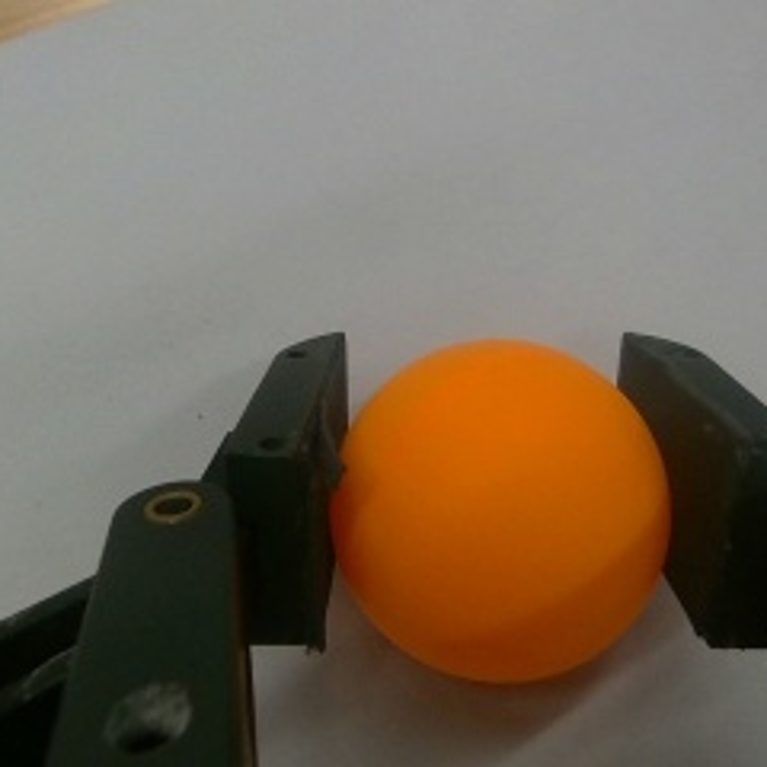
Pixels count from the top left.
The white tabletop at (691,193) has a depth from the camera of 5.5 inches.
To fit around the orange ball, the fingers should spread 1.4 inches.
